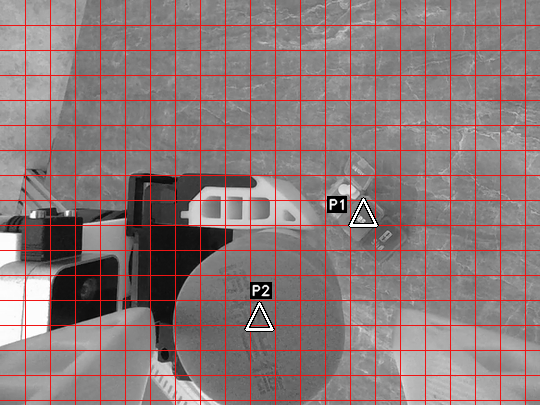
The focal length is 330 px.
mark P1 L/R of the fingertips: Right.
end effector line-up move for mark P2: 0.004 meters to the left, 0.003 meters up.
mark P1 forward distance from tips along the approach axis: 0.208 meters.
